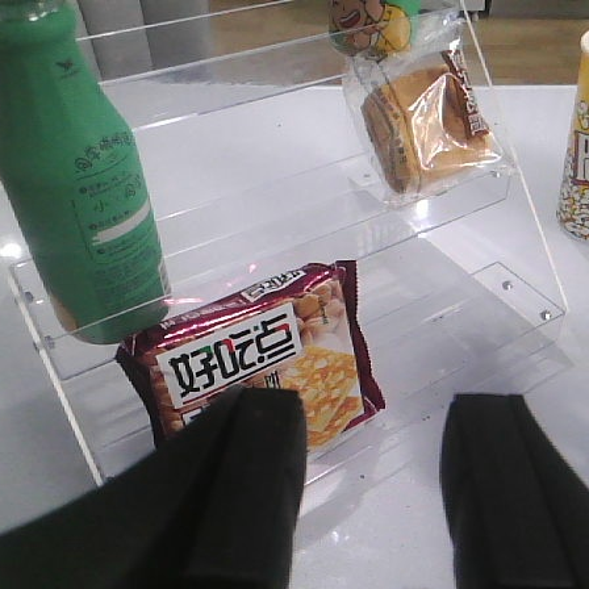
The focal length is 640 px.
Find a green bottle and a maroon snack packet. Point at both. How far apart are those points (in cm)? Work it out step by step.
Green bottle: pixel (65, 147), depth ≈ 30.0 cm
Maroon snack packet: pixel (287, 331), depth ≈ 37.8 cm
Offset across the image ≈ 12.8 cm
Depth offset = 37.8 - 30.0 = 7.8 cm
Total distance = √(offset across the image² + depth offset²) = √(12.8² + 7.8²) = 15.0 cm
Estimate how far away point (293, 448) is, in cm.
10.0
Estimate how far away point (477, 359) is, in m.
0.511
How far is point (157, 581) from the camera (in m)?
0.070
